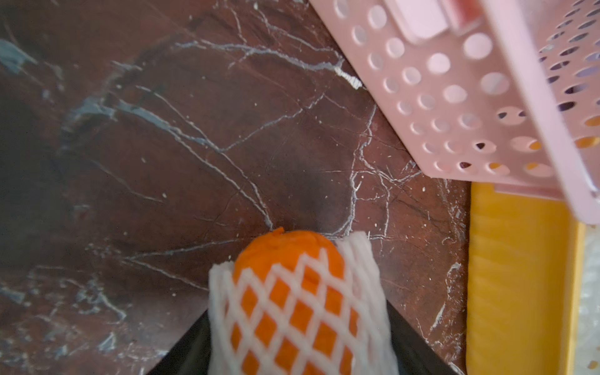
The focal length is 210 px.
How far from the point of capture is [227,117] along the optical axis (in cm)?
11.3

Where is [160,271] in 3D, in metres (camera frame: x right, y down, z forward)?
(-0.071, 0.041, 0.108)

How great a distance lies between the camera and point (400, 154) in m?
0.152

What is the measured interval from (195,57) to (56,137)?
69 mm

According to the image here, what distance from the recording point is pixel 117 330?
4.07 inches

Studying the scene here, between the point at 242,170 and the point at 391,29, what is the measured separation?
95 mm

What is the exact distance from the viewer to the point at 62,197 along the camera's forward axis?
0.305 feet

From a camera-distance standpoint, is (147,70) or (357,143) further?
(357,143)

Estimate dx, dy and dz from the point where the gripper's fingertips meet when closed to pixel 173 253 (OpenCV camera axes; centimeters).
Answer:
(-6.5, -1.8, 1.4)

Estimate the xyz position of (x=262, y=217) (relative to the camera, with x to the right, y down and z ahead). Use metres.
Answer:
(-0.021, 0.017, 0.123)

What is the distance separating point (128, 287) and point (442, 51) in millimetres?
172

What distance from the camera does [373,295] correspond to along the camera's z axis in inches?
2.98

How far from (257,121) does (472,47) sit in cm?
9.6

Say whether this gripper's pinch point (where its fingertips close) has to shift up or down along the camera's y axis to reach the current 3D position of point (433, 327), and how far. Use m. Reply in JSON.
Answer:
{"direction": "down", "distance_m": 0.061}

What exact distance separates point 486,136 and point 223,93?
0.128 meters

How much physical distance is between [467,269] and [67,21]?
293 millimetres

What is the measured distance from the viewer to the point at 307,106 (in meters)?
0.127

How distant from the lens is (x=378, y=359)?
6.7cm

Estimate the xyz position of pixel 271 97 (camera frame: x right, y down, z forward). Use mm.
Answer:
(-16, -48, 119)

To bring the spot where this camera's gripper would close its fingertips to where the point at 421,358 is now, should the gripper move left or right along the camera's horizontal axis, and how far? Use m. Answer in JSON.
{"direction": "right", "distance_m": 0.036}

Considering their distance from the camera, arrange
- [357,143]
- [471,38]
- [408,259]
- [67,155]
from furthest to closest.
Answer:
[408,259] → [357,143] → [67,155] → [471,38]

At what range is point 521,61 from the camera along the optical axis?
60 mm

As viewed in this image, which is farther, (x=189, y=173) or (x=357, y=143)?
(x=357, y=143)

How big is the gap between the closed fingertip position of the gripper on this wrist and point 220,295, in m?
0.038

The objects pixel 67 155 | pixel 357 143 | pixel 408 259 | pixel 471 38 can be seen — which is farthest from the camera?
pixel 408 259

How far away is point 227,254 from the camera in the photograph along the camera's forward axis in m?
0.118

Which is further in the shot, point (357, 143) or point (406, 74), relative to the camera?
point (357, 143)
